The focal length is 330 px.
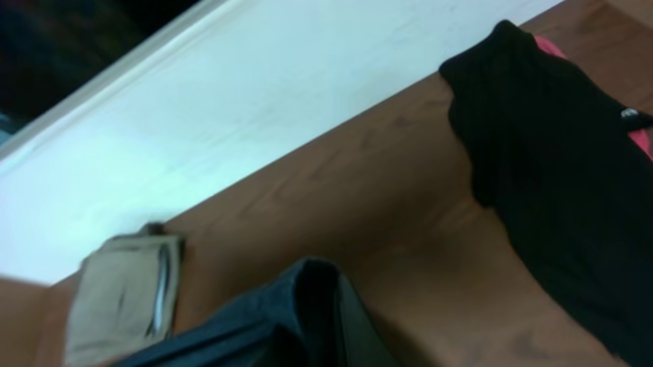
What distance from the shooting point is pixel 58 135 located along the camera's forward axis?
0.61 m

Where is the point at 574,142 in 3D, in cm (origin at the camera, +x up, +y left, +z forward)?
(6.3, -39.9, 52.1)

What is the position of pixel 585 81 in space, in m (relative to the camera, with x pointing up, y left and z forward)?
(0.171, -0.443, 0.555)

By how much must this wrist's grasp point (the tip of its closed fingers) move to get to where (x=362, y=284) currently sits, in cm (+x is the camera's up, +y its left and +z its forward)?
(-15.2, -7.1, 50.5)

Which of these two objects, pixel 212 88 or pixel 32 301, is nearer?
pixel 212 88

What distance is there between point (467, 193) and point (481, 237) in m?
0.08

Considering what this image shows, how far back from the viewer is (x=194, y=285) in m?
0.77

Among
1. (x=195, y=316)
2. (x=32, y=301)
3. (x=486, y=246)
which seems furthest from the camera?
(x=32, y=301)

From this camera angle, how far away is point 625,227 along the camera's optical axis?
0.45 metres

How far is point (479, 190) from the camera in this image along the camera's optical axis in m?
0.58

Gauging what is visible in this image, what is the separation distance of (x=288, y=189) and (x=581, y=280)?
56.1 cm

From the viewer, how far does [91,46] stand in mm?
1243

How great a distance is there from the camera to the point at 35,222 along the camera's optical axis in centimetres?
76.7

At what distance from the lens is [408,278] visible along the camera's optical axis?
570 millimetres

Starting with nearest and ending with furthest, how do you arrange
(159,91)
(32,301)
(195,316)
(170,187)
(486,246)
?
1. (486,246)
2. (159,91)
3. (195,316)
4. (170,187)
5. (32,301)

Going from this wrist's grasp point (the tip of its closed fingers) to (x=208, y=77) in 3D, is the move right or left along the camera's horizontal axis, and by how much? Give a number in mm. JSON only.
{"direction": "left", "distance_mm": 207}

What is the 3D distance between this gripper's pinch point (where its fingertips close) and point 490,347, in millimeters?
494

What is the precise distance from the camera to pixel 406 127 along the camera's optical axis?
0.71m

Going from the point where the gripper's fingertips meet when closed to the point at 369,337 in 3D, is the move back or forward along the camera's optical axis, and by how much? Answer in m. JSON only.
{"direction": "back", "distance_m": 0.031}

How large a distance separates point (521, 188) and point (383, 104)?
0.35 m

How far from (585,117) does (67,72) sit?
64.98 inches

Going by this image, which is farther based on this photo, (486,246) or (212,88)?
(212,88)

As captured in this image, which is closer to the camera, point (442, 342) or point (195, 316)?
point (442, 342)

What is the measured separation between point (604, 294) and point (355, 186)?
429 millimetres

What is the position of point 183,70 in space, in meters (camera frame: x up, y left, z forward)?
(0.194, 0.244, 0.572)

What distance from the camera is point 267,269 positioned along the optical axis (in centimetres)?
70.6

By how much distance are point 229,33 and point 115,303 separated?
69.3 cm
